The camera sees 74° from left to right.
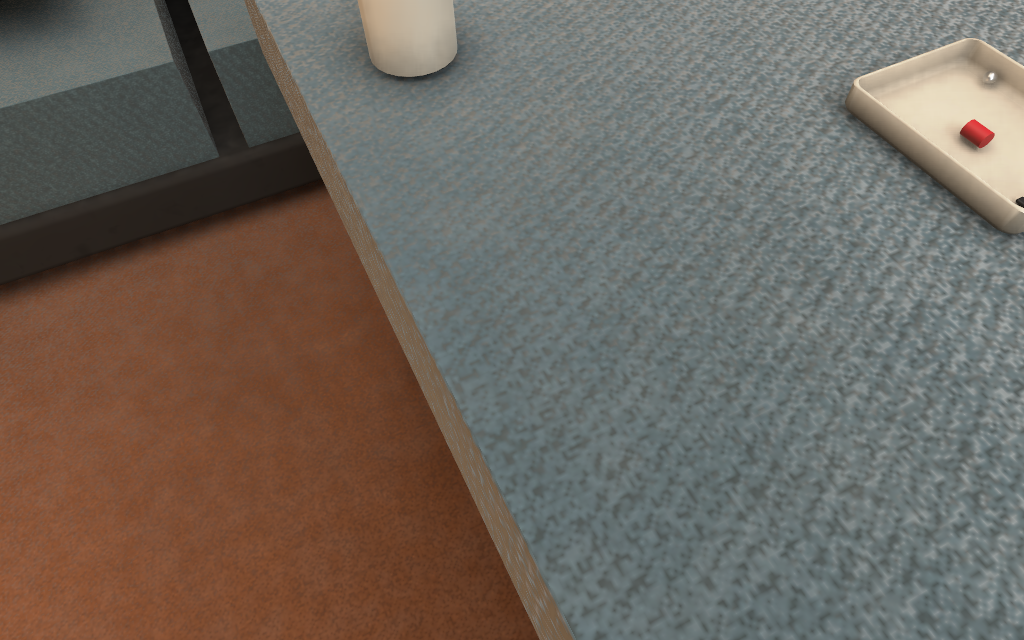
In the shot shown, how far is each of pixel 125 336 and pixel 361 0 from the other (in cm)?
109.5

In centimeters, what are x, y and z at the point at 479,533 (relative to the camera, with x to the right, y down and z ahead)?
(-5.2, 34.1, 108.6)

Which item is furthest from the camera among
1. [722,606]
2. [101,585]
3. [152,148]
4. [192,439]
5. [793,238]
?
[152,148]

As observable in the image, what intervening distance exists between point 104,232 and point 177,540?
66.6cm

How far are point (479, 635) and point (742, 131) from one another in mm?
816

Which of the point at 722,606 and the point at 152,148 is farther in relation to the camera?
the point at 152,148

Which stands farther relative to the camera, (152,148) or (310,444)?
(152,148)

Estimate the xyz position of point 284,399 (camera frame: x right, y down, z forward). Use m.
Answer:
(-0.414, 0.145, 1.239)

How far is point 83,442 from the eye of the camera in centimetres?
119.8

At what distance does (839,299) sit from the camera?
39.3 centimetres

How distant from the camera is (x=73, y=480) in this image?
1.16 m

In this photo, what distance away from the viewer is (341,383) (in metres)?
1.25

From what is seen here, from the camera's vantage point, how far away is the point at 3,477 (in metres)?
1.16

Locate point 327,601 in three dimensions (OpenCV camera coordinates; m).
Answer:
(-0.280, 0.427, 1.031)

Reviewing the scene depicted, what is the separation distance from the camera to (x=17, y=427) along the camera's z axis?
3.997ft

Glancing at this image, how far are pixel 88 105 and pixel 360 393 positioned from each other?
2.289ft

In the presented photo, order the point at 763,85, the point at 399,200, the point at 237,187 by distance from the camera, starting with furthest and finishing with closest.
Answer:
1. the point at 237,187
2. the point at 763,85
3. the point at 399,200

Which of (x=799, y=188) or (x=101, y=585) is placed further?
(x=101, y=585)

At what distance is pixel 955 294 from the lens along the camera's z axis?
0.39 metres

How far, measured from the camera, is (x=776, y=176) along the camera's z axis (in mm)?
454

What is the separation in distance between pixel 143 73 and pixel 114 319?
1.580 feet

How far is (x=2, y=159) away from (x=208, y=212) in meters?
0.36

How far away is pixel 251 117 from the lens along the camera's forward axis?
1355 mm
